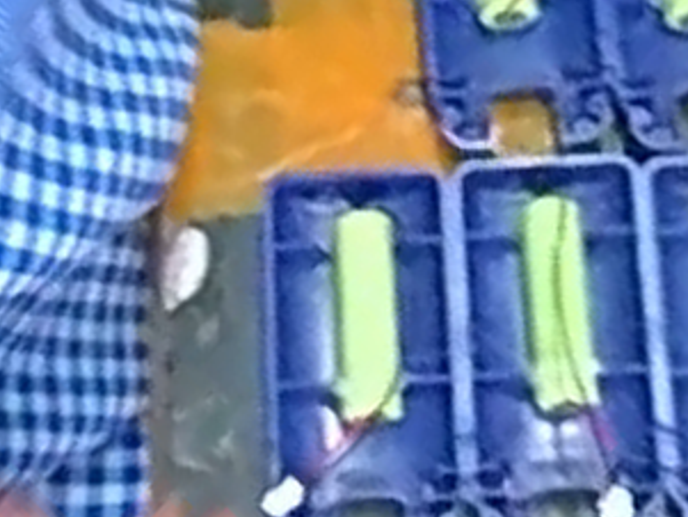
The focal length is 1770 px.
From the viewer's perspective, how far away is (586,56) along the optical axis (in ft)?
1.45

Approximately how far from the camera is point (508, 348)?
0.42 m

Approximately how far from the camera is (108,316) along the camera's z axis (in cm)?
42.8

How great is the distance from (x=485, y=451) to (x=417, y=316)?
35mm

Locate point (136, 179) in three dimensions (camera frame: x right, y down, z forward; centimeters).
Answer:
(-5.0, -1.9, 42.2)

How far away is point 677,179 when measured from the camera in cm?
43.3

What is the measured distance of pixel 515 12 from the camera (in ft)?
1.45

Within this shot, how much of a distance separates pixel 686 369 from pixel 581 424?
0.091 feet

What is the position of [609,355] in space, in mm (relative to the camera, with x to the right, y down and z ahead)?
(62, 22, 416)

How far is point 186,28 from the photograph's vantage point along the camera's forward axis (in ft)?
1.45

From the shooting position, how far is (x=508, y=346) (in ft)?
1.37

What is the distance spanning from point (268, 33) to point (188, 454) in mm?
111

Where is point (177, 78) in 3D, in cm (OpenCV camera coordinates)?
(-4.2, -4.5, 43.7)

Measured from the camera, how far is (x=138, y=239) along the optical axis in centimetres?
43.8

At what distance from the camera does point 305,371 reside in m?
0.42

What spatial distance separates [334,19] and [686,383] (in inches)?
5.15

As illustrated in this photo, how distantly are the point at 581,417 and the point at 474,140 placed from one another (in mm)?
72

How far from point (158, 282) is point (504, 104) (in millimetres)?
97
